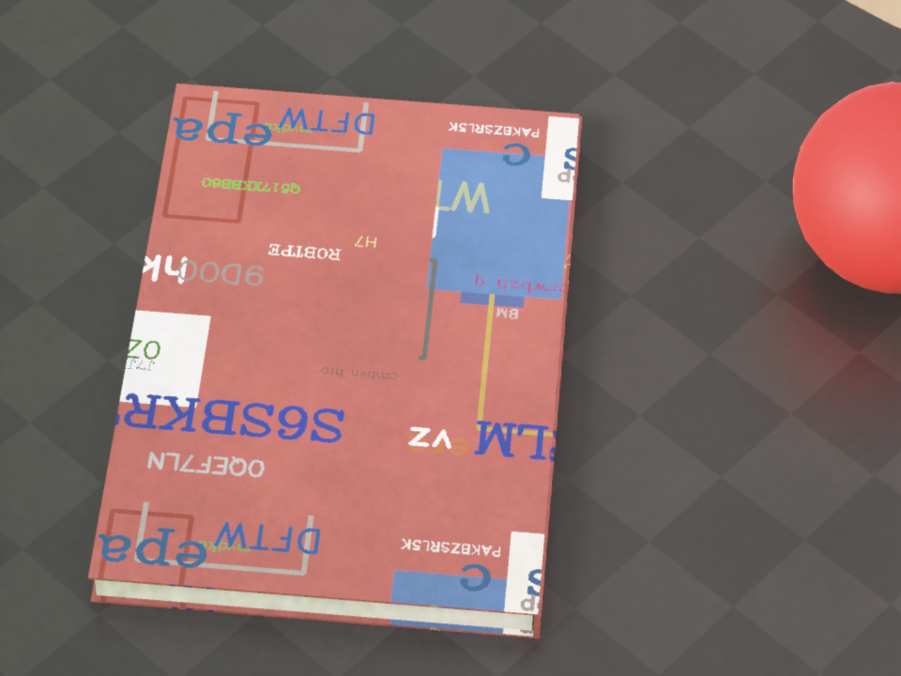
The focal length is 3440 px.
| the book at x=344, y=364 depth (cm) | 109.3 |
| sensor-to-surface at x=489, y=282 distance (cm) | 111.4 |
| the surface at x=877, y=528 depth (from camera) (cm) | 107.4 |
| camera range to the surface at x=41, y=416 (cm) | 109.5 |
